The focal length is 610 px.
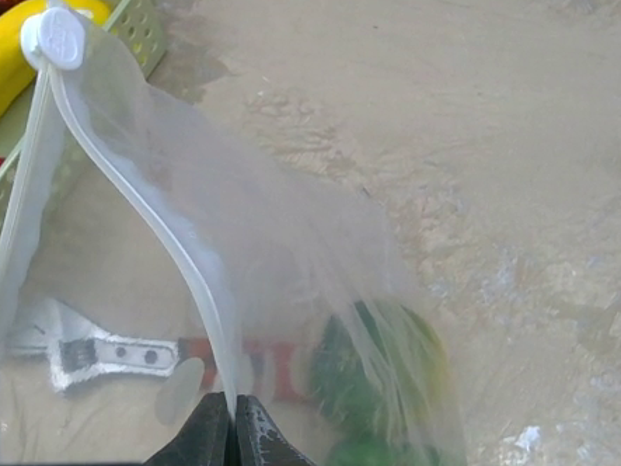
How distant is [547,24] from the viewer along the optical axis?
1.546ft

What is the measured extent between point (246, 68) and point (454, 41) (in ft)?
0.515

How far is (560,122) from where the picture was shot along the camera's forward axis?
0.440 meters

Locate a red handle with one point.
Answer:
(281, 369)

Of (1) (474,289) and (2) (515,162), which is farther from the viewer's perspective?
(2) (515,162)

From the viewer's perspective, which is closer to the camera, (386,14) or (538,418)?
(538,418)

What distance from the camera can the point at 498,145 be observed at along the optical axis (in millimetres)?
436

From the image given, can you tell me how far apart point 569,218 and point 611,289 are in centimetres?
5.2

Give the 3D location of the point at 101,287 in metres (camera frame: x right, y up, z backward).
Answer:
(-0.149, -0.038, -0.419)

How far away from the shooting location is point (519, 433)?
36.4 centimetres

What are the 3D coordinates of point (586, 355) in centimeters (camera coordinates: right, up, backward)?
(16.3, -7.4, -38.0)

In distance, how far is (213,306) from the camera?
0.442 feet

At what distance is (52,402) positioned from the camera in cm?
39.0

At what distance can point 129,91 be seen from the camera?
0.176 m

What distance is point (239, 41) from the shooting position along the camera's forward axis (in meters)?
0.483

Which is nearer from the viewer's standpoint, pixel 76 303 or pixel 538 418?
pixel 538 418

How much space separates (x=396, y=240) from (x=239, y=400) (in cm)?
29.5

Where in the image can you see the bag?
(226, 292)
